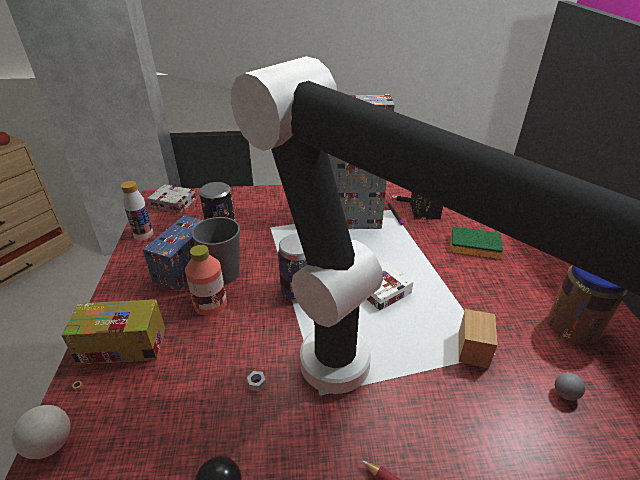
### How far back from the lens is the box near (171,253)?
81.1 centimeters

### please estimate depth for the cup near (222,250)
80.4 centimeters

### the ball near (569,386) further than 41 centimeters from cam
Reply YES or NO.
YES

